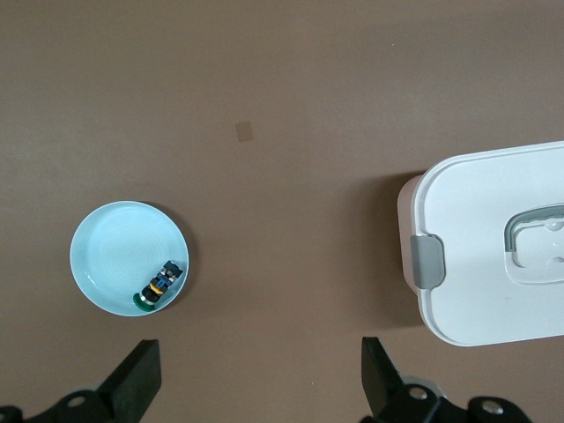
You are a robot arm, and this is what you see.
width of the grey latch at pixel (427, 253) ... 3.5 cm
